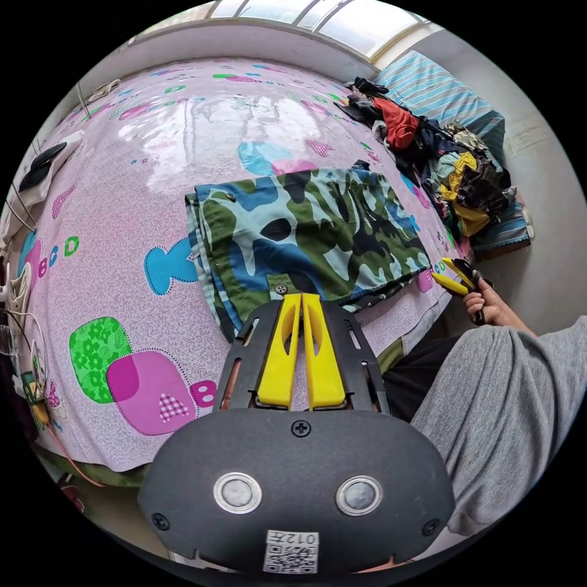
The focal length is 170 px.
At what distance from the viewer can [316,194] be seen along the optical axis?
280mm

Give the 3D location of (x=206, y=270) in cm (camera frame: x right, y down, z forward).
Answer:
(-12.1, -3.7, 21.4)

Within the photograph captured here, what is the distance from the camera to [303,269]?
25.3 centimetres

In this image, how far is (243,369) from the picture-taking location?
0.07 meters

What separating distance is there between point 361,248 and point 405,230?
20.3 centimetres

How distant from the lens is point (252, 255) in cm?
23.2

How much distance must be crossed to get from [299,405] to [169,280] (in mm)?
271

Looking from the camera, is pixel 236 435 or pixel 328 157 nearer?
pixel 236 435

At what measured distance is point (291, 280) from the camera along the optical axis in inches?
9.77

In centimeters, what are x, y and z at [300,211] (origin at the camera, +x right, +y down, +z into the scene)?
(0.8, -13.9, 25.9)

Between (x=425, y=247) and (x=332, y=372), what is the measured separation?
68.6 cm

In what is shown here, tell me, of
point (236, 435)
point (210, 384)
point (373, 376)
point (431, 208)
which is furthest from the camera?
point (431, 208)

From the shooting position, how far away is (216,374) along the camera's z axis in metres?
0.21

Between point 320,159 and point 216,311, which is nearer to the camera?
point 216,311

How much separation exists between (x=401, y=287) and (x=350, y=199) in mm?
219

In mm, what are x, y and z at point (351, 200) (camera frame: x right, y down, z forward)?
(120, -210, 325)

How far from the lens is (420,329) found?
0.41 meters

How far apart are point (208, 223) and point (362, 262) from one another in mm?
259

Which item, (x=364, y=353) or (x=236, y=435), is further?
(x=364, y=353)

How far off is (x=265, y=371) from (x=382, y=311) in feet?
1.15

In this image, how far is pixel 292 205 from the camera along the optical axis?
257 mm

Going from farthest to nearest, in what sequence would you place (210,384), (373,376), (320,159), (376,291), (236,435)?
(320,159) → (376,291) → (210,384) → (373,376) → (236,435)

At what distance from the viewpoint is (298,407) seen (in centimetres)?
23.9
